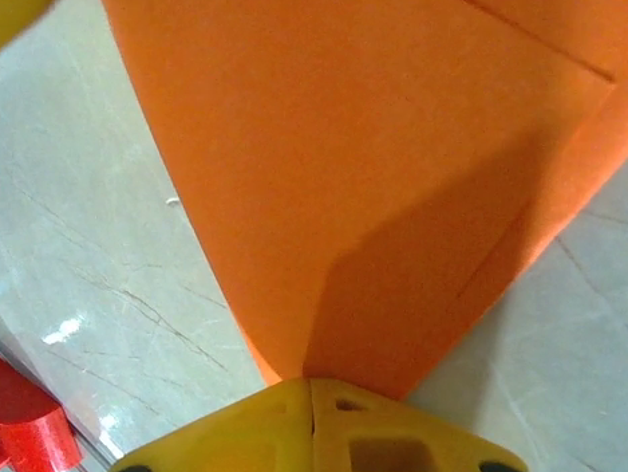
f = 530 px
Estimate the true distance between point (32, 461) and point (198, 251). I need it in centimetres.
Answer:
16.2 cm.
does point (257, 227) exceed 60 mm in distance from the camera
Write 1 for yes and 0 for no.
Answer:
1
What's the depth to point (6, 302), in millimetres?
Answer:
185 mm.
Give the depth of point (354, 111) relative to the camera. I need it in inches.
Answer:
2.4 in.
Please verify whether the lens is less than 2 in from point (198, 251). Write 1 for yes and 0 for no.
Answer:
0
